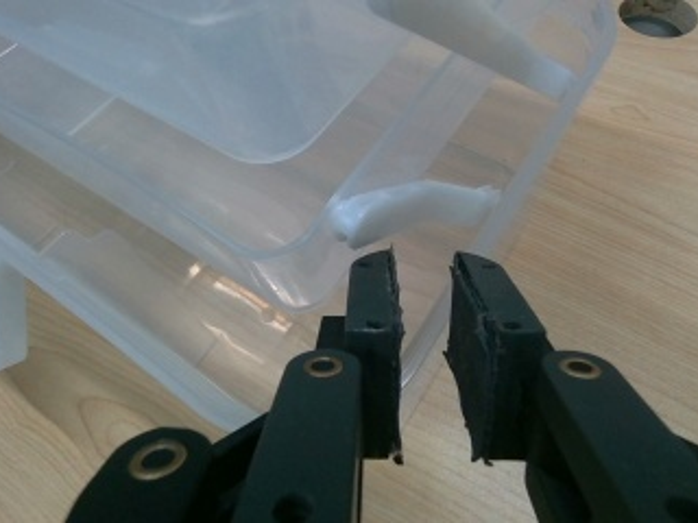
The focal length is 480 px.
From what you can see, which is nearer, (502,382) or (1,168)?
(502,382)

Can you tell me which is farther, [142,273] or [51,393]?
[142,273]

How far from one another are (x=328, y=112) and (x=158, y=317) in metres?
0.149

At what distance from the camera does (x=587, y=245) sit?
0.740 feet

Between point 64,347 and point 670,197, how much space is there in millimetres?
308

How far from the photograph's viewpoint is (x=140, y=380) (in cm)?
21.7

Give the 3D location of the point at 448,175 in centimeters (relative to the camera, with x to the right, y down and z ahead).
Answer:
(5.3, -4.6, 25.0)

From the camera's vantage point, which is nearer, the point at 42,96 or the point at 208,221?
the point at 208,221

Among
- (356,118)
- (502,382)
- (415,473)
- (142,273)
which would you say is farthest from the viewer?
(356,118)

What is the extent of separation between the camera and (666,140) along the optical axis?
25.3 cm

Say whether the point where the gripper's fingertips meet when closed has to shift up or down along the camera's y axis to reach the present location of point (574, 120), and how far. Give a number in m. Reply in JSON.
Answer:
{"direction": "up", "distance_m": 0.088}

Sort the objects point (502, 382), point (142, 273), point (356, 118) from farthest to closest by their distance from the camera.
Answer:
point (356, 118), point (142, 273), point (502, 382)

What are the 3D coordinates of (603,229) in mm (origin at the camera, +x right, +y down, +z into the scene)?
(127, -16, 229)

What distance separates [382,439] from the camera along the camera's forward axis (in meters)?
0.079

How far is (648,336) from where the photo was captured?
0.655 feet

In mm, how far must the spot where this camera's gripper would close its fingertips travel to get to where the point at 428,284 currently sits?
111

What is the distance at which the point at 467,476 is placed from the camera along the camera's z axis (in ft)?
0.592

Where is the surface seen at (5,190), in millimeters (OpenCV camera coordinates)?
(-197, -41, 285)

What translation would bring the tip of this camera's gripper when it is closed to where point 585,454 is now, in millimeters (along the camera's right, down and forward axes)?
(11, 16, -58)

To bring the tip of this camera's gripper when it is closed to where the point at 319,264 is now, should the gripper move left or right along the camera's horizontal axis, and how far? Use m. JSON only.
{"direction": "left", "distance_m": 0.030}

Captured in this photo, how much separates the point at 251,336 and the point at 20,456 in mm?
105

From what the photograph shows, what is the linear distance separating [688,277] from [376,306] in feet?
0.655

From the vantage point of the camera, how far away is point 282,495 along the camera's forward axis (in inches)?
1.93

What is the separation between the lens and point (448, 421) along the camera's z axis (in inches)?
7.55

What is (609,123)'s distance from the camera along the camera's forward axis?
10.37 inches

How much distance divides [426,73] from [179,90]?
0.502 ft

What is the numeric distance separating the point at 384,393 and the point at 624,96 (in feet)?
0.914
